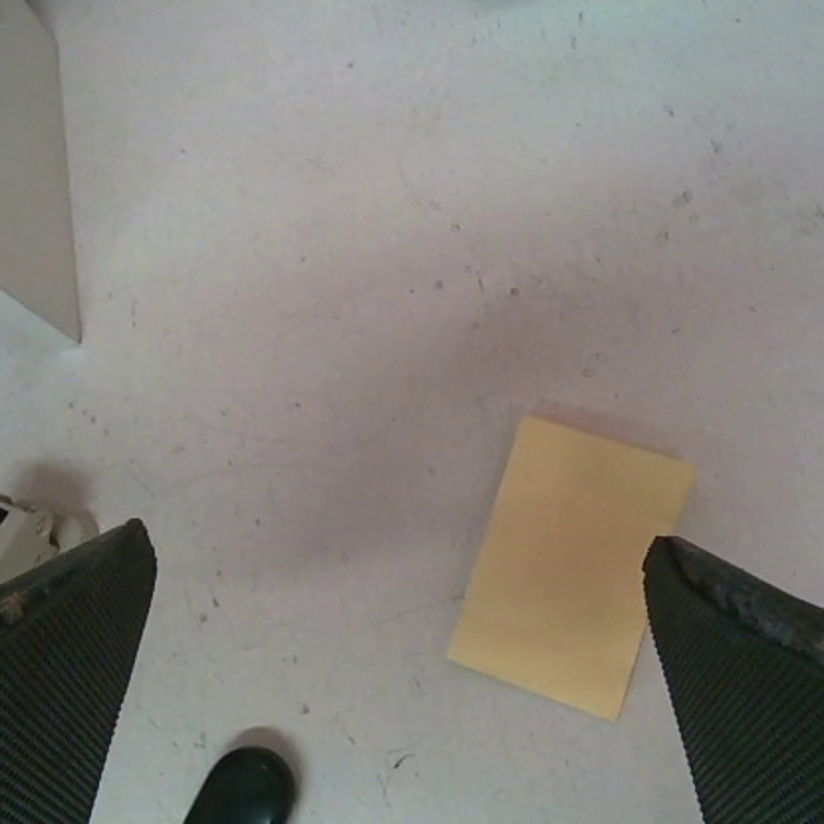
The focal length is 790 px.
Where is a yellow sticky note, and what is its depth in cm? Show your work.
Location: (552, 622)
Opposite edges: (530, 689), (610, 442)
Apparent size = √((610 − 530)² + (689 − 442)²) = 260 px
Physical size ≈ 7.4 cm
Distance = focal length × physical size / apparent size = 790 × 7.4 / 260 = 22.5 cm
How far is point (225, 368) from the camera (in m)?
0.274
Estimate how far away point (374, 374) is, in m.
0.262
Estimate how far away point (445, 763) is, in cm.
22.5
